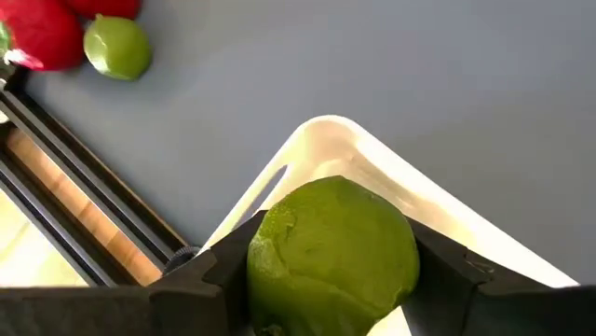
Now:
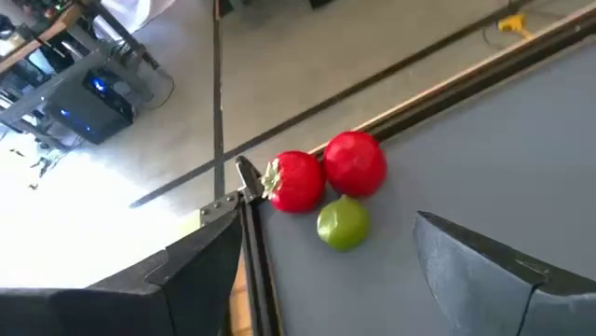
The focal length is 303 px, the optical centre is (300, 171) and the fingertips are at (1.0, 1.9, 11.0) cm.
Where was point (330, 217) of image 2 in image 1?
[94, 42]
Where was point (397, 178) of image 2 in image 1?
out of view
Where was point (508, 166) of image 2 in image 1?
out of view
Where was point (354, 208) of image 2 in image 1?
[118, 23]
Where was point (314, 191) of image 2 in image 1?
[65, 27]
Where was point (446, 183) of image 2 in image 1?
out of view
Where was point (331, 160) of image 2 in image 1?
out of view
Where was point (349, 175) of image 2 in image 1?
out of view
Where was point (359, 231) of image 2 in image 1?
[137, 43]
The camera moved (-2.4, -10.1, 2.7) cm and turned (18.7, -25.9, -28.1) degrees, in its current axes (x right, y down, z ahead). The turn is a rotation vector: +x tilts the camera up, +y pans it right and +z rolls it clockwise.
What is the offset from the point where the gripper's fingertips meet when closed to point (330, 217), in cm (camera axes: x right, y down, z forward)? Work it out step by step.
Same point in image 1: (94, 42)
Lens distortion: small
Without the rotation = (94, 42) rotated by (-18.7, 25.9, 28.1) degrees = (305, 121)
Disparity in y = 121 - 217 = -96 px
Pixels from centre = 121 - 171 = -50 px
Depth = (focal length × move down - pixels from centre × move ahead) / disparity = (303 × (-10.1) - (-50) × 2.7) / (-96) = (-3060.3 - (-135)) / (-96) = -2925.3 / (-96) = 30.5 cm
Right of the camera = (x - centre x) × depth / focal length = (330 - 300) × 30.5 / 303 = 3.0 cm
Down from the camera = (y - centre y) × depth / focal length = (217 - 171) × 30.5 / 303 = 4.6 cm
From the fingertips = (right, down, depth) - fingertips = (3.0, 4.6, 30.5) - (1.0, 1.9, 11.0) = (2.0, 2.7, 19.5) cm
Between the fingers? no
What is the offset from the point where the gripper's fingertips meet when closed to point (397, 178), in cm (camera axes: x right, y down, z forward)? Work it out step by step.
Same point in image 1: out of view, so can't triangulate
Estimated depth ≈ 34.2 cm
Right of the camera = (x - centre x) × depth / focal length = (397 - 300) × 34.2 / 303 = 10.9 cm
Down from the camera = (y - centre y) × depth / focal length = (178 - 171) × 34.2 / 303 = 0.8 cm
From the fingertips = (right, down, depth) - fingertips = (10.9, 0.8, 34.2) - (1.0, 1.9, 11.0) = (9.9, -1.1, 23.2) cm
Between the fingers? no
